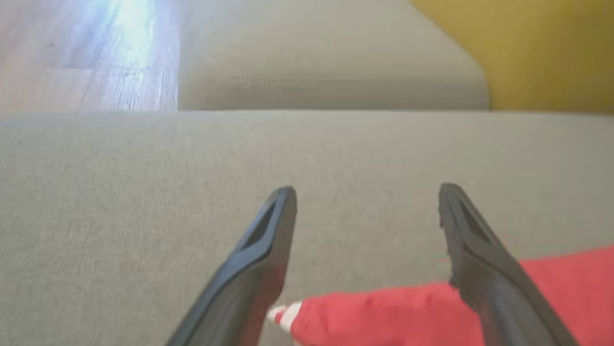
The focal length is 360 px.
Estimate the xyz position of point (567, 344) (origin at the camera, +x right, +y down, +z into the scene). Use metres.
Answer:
(0.044, 0.029, 0.055)

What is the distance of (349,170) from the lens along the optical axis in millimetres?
347

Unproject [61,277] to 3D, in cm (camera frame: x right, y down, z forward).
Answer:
(-15.3, 6.6, 25.1)

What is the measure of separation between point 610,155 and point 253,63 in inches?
20.62

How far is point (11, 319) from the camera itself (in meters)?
0.231

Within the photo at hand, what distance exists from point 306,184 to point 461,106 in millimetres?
468

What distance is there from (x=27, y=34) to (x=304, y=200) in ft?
4.495

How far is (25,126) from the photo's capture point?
14.80 inches

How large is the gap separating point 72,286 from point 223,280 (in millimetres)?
217

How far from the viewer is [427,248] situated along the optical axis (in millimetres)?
281

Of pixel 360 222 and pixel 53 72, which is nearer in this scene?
pixel 360 222

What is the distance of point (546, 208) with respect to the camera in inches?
12.86

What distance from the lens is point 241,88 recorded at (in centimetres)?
55.7

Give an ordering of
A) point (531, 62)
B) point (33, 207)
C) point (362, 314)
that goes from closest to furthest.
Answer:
point (362, 314)
point (33, 207)
point (531, 62)

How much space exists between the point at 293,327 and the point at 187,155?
8.31 inches

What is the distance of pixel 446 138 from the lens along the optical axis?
41.2cm

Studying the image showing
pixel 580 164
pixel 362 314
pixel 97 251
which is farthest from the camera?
pixel 580 164

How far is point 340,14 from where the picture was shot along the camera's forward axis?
2.367 ft

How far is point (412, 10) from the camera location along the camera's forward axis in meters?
0.867

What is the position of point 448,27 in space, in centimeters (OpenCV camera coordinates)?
(34.7, -36.0, 84.7)

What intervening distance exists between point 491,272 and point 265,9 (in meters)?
0.710

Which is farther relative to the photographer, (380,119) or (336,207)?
(380,119)

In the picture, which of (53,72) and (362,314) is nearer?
(362,314)
